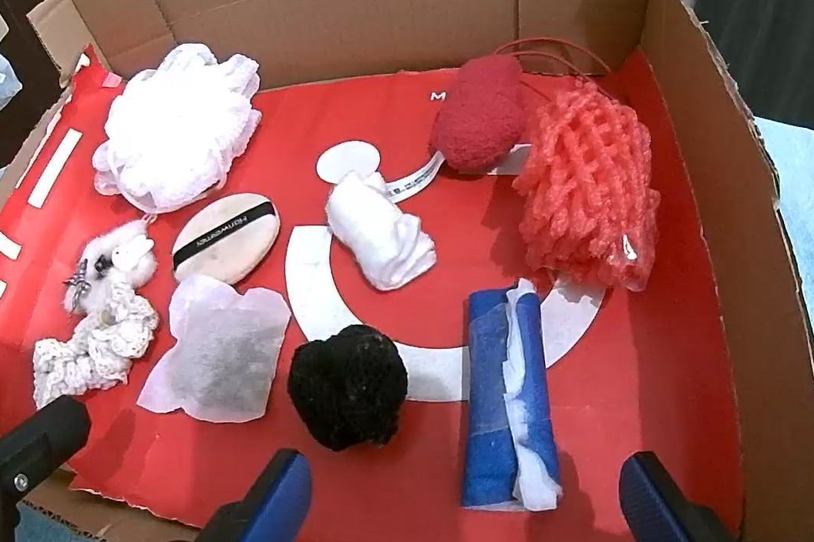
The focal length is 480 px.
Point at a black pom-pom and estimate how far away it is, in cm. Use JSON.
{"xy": [348, 380], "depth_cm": 13.7}
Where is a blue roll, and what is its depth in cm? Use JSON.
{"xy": [511, 471], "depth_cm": 13.9}
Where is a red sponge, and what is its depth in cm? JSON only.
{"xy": [481, 120], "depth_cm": 19.4}
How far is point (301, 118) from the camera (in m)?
0.241
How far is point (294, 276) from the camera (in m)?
0.191
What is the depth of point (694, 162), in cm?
16.0
